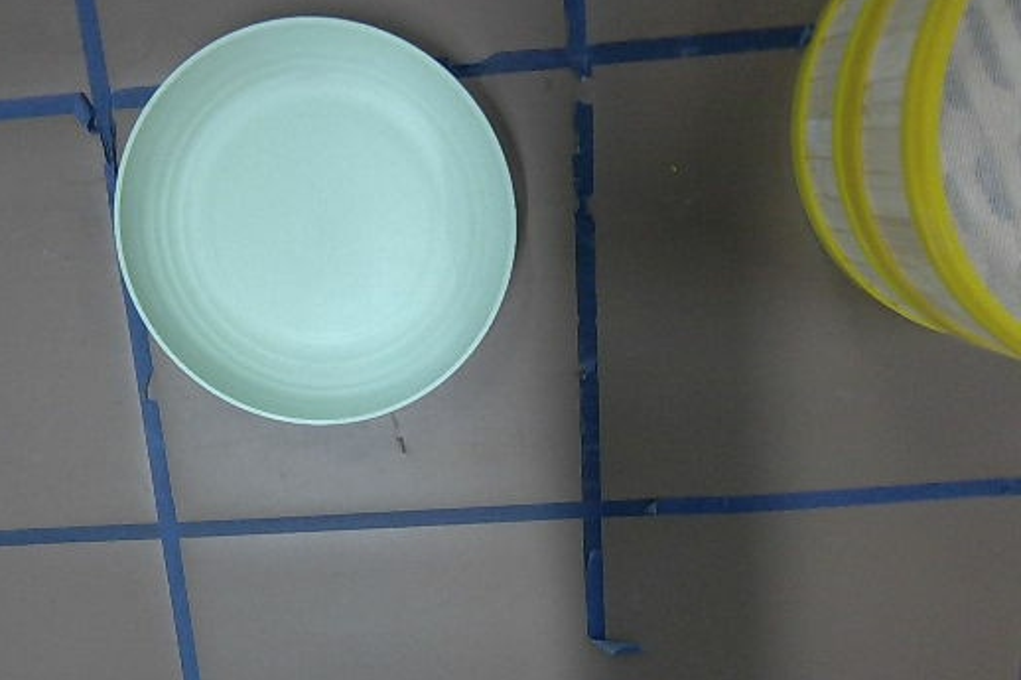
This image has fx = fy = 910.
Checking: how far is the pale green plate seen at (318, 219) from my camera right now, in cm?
~47 cm.
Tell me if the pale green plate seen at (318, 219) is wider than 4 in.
Yes.
